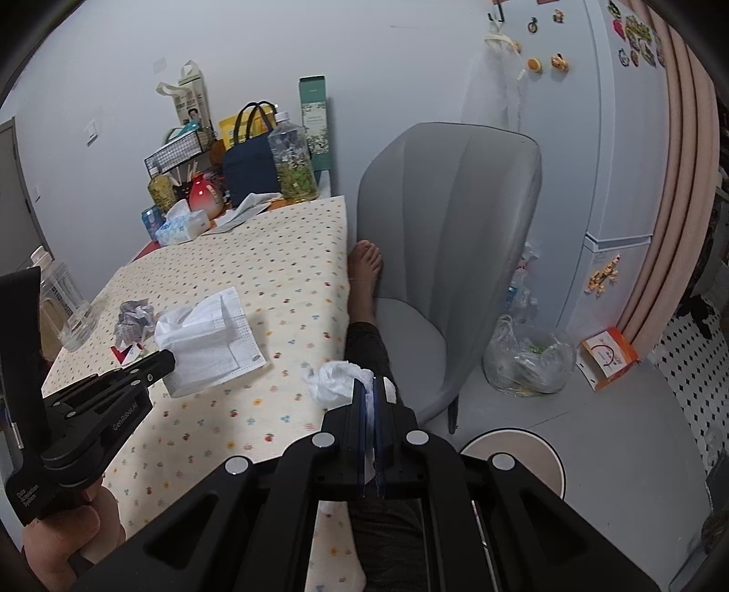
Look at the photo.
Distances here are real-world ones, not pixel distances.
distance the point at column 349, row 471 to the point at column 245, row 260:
0.438 metres
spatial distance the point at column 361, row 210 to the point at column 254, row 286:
0.411 metres
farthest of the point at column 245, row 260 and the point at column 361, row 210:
the point at column 361, row 210
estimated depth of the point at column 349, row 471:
0.069 metres
